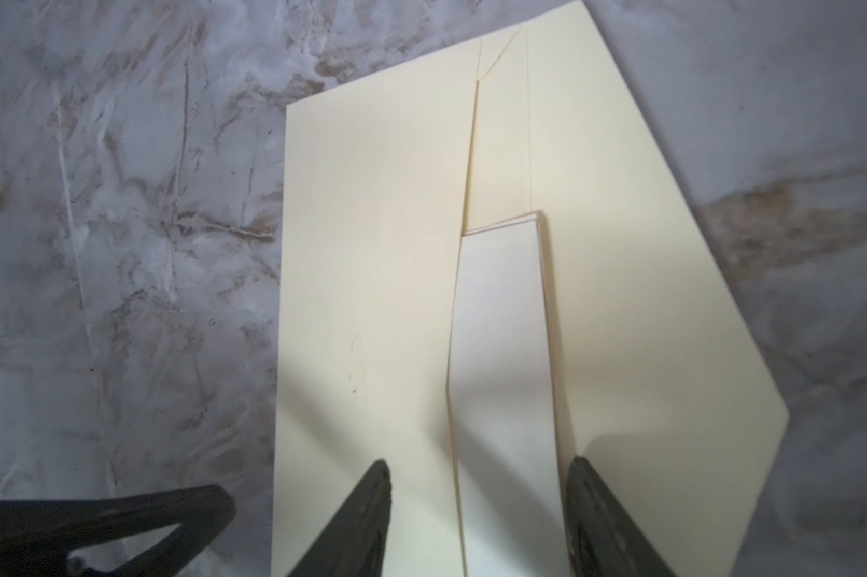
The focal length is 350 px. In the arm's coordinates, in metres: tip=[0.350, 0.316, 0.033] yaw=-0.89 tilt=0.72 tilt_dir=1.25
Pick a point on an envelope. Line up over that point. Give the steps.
Envelope: pixel (495, 129)
Where the gripper would land: (491, 463)
Gap right in the image ≈ 0.002 m
Gap up in the image ≈ 0.098 m
Image right, in the arm's axes = (cos(yaw), sin(yaw)) = (cos(-0.89), sin(-0.89)) = (0.629, -0.777)
Image up, in the arm's axes = (-sin(yaw), cos(yaw)) = (0.777, 0.629)
Move = gap right × image right + gap up × image up = 0.002 × (0.629, -0.777) + 0.098 × (0.777, 0.629) = (0.077, 0.060) m
Target = tip + move = (0.350, 0.316) + (0.077, 0.060) = (0.427, 0.376) m
Distance to move = √(0.077² + 0.060²) = 0.098 m
Lined up before the move (within 0.02 m)? 0.098 ≥ 0.02, so no
